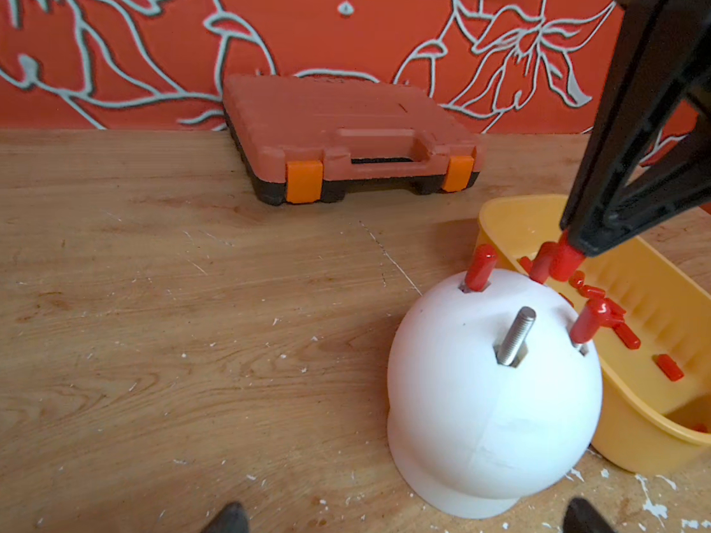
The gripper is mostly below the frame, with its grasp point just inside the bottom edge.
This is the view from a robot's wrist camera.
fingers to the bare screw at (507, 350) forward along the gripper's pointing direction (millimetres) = 92
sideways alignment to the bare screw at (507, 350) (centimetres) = right 4.6
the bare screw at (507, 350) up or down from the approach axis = down
